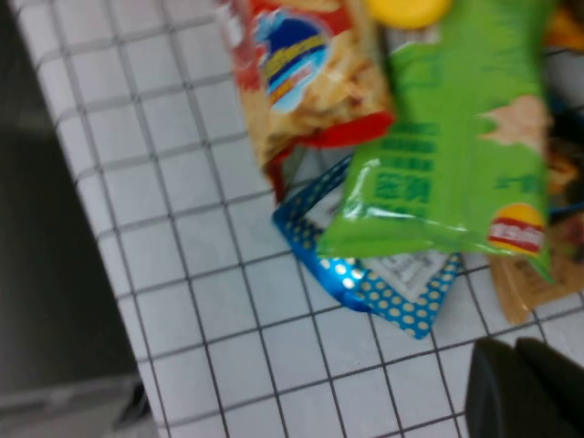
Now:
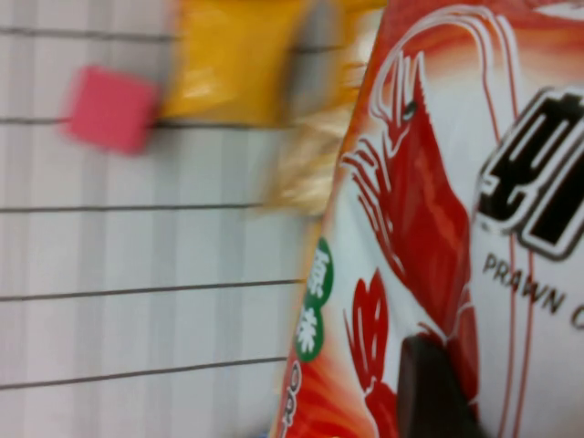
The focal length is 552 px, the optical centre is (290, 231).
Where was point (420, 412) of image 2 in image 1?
on the gripper
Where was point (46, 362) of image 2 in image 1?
[168, 136]
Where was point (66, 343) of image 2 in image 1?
[178, 120]
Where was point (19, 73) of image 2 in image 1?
out of view
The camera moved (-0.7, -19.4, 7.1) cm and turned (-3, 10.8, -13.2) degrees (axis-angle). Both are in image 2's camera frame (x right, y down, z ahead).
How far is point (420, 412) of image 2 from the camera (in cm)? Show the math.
In image 1: it moves with the camera, so can't triangulate
Estimated depth: about 8.6 cm
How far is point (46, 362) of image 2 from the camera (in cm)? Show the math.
In image 1: (168, 136)
Lens distortion: small
With the camera's turn undone = (168, 136) rotated by (3, -10.8, 13.2) degrees = (82, 60)
Shift in y = 60 - 362 = -302 px
Pixels from centre = 60 - 231 = -171 px
Depth = (focal length * move down - pixels from centre * move ahead) / shift = (552 * (-19.4) - (-171) * 7.1) / (-302) = (-10708.8 - (-1214.1)) / (-302) = -9494.7 / (-302) = 31.4 cm
